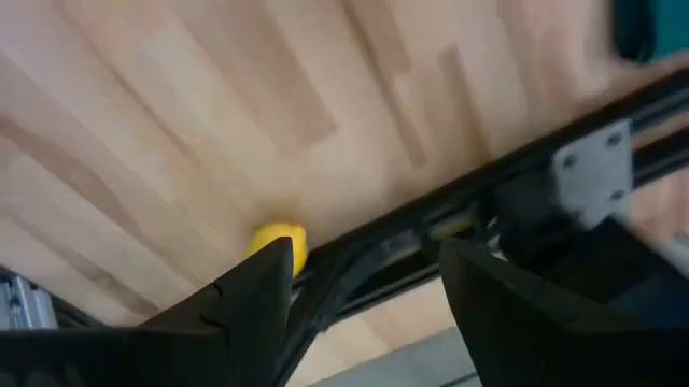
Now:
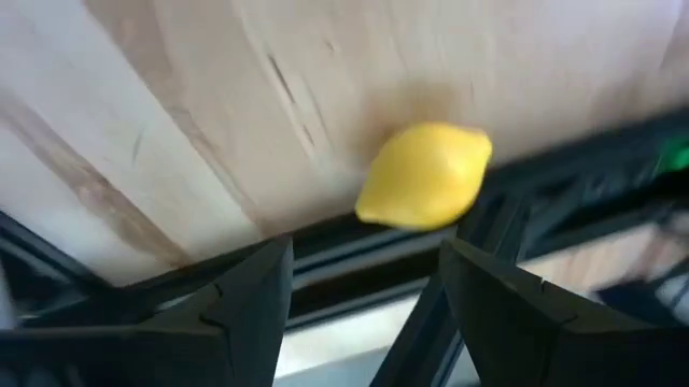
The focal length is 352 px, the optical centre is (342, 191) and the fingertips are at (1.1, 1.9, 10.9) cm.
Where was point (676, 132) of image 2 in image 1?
[441, 204]
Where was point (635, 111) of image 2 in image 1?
[418, 192]
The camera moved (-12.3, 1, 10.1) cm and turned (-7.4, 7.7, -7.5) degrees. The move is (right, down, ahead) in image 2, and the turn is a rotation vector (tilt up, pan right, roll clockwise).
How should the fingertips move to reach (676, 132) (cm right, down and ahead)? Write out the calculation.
Same point in image 1: (441, 204)
Lens distortion: small
Corrected for the turn = (441, 204) rotated by (7.4, -7.7, 7.5) degrees = (392, 168)
Disparity in x = 392 - 676 = -284 px
Pixels from centre = 392 - 342 = 50 px
Depth = (focal length * move right - pixels from centre * move ahead) / disparity = (352 * (-12.3) - 50 * 10.1) / (-284) = (-4329.6 - 505) / (-284) = -4834.6 / (-284) = 17.0 cm
Right of the camera ~ 16.4 cm
Down from the camera ~ -2.9 cm
Offset = (right, down, depth) - fingertips = (16.4, -2.9, 17.0) - (1.1, 1.9, 10.9) = (15.3, -4.8, 6.1) cm
Would the fingertips close on that exact spot? no
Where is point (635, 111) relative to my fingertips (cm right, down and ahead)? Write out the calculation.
Same point in image 1: (418, 192)
Lens distortion: small
Corrected for the turn = (418, 192) rotated by (7.4, -7.7, 7.5) degrees = (372, 154)
Disparity in x = 372 - 635 = -263 px
Pixels from centre = 372 - 342 = 30 px
Depth = (focal length * move right - pixels from centre * move ahead) / disparity = (352 * (-12.3) - 30 * 10.1) / (-263) = (-4329.6 - 303) / (-263) = -4632.6 / (-263) = 17.6 cm
Right of the camera ~ 14.9 cm
Down from the camera ~ -4.1 cm
Offset = (right, down, depth) - fingertips = (14.9, -4.1, 17.6) - (1.1, 1.9, 10.9) = (13.8, -6.0, 6.7) cm
Would the fingertips close on that exact spot? no
